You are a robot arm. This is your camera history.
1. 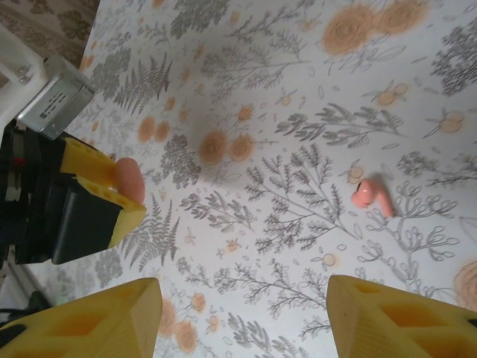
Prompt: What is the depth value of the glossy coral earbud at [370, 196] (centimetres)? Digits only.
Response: 20.1

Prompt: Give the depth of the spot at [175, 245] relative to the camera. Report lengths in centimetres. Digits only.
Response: 33.2

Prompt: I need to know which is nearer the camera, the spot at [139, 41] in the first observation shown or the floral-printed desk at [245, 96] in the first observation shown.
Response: floral-printed desk at [245, 96] in the first observation shown

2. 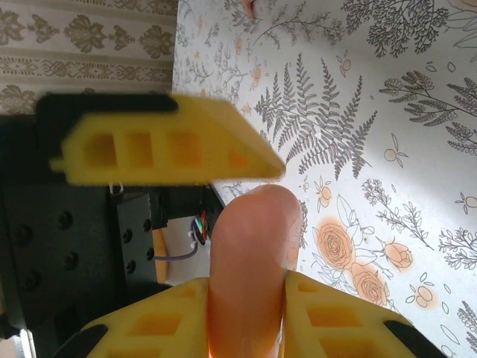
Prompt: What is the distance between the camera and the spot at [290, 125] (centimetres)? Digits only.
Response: 27.6

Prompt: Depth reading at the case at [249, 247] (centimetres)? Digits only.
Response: 7.4

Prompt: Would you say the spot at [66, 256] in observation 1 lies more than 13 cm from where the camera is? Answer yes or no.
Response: Yes

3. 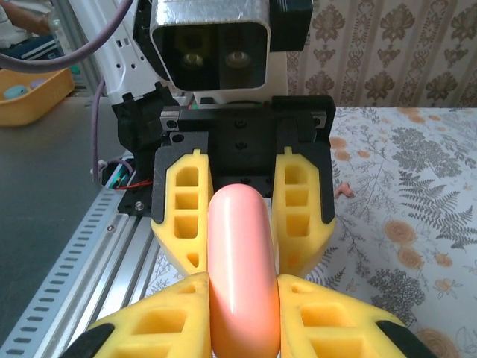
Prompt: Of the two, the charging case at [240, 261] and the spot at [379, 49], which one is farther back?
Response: spot at [379, 49]

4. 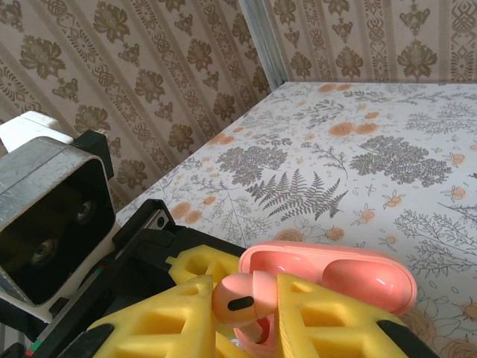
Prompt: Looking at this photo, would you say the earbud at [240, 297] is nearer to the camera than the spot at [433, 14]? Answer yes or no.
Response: Yes

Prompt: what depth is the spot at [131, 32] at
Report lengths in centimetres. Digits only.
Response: 58.1

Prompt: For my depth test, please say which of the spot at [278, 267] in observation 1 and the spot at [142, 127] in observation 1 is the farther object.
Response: spot at [142, 127] in observation 1

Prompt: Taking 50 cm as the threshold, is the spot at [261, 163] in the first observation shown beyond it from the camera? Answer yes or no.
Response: No

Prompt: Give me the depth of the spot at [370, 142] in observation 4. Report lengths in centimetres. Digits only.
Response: 43.5

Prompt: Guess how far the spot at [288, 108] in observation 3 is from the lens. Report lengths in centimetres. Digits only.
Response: 16.1

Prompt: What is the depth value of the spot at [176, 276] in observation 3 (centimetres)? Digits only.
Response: 35.4

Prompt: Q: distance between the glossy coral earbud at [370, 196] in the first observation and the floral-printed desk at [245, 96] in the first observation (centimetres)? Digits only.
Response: 17.1

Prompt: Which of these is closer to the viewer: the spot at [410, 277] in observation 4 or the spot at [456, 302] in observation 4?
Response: spot at [410, 277] in observation 4

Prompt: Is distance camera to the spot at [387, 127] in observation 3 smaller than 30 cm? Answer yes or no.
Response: No

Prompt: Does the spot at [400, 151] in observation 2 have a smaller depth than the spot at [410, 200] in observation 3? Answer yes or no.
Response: Yes

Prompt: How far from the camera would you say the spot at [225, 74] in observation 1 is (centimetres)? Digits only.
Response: 33.9

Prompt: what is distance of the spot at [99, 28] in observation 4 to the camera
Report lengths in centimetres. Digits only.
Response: 54.6

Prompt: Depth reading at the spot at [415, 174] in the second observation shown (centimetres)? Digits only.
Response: 17.4

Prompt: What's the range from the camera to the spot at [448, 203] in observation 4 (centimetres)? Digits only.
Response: 30.6

